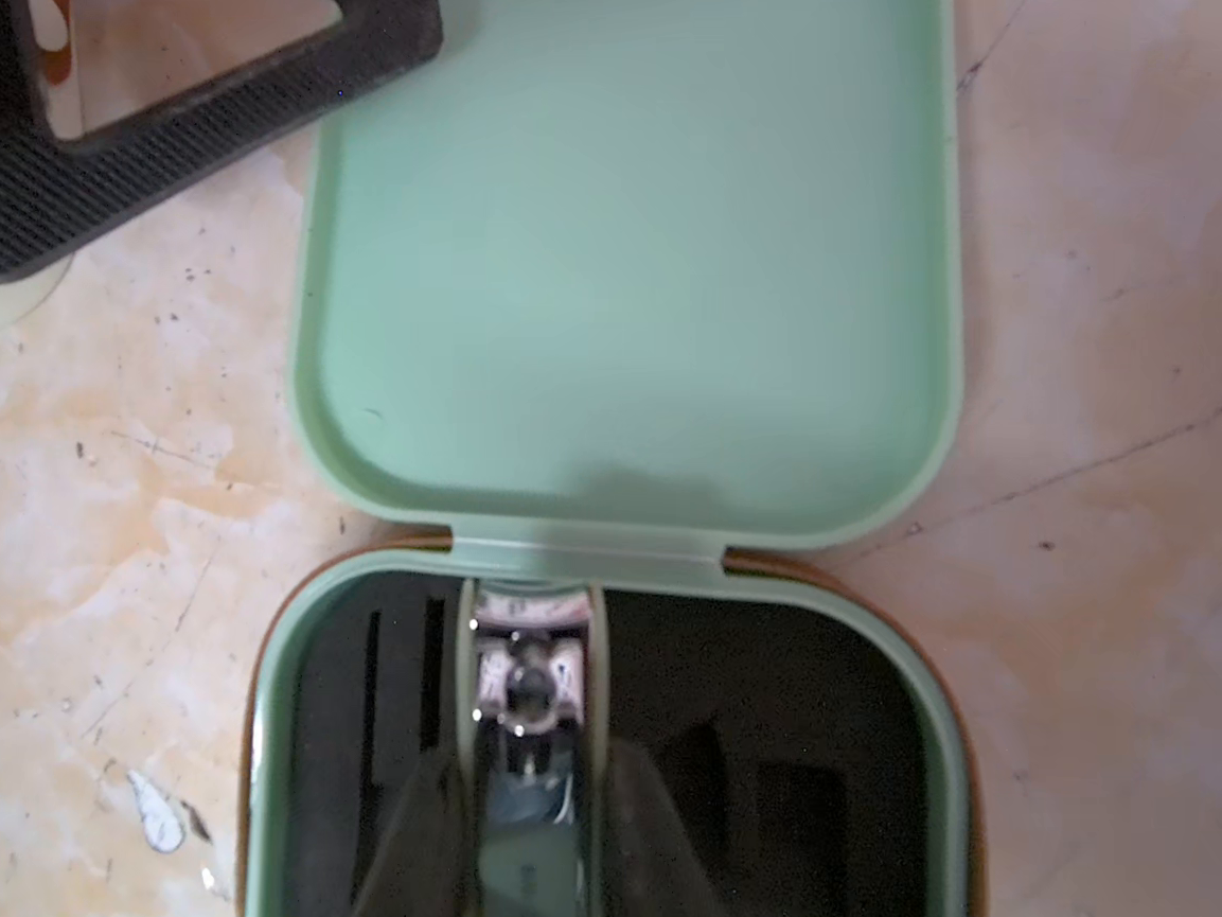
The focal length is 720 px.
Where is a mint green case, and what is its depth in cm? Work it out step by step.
Pixel: (630, 316)
Endpoints: (298, 423), (955, 423)
Span in the image = 955 - 298 = 657 px
Actual span ≈ 11.7 cm
Distance from the camera = focal length * actual span / span in the image = 720 * 11.7 / 657 = 12.8 cm
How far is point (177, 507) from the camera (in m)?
0.147
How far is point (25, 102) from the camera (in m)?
0.101
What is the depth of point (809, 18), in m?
0.127
